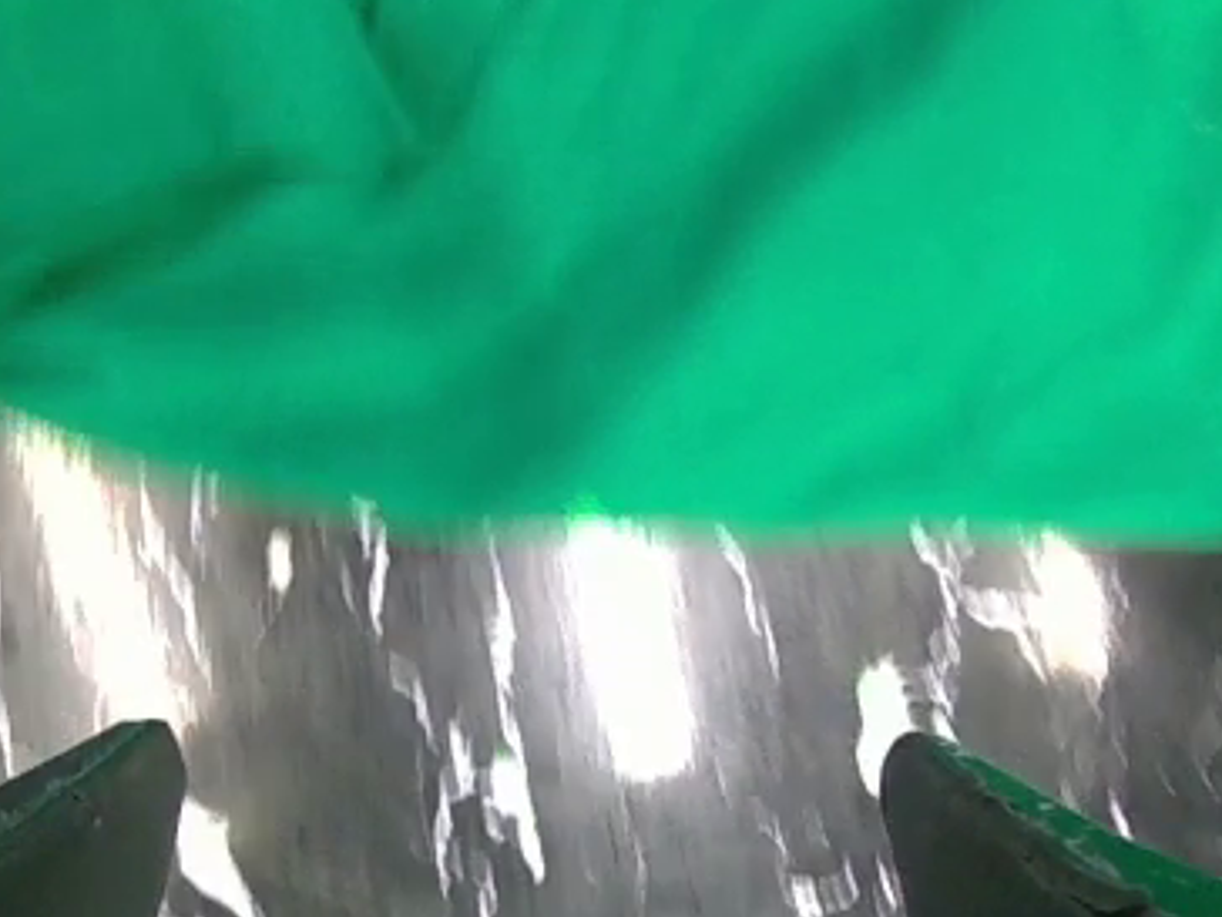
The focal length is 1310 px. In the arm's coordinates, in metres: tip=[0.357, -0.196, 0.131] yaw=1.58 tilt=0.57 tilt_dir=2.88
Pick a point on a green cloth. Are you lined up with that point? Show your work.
Green cloth: pixel (763, 152)
Where the gripper would land: (444, 526)
Error right in the picture ~ 0.060 m
Error up in the picture ~ 0.067 m
Picture right, in the arm's axes = (cos(yaw), sin(yaw)) = (cos(1.58), sin(1.58)) = (-0.009, 1.000)
Picture up, in the arm's axes = (-sin(yaw), cos(yaw)) = (-1.000, -0.009)
Move = error right * picture right + error up * picture up = 0.060 * (-0.009, 1.000) + 0.067 * (-1.000, -0.009) = (-0.068, 0.059) m
Target = tip + move = (0.357, -0.196) + (-0.068, 0.059) = (0.289, -0.137) m
Length of the move = sqrt((-0.068)**2 + 0.059**2) = 0.090 m
Lined up (within 0.02 m)? 0.090 >= 0.02, so no
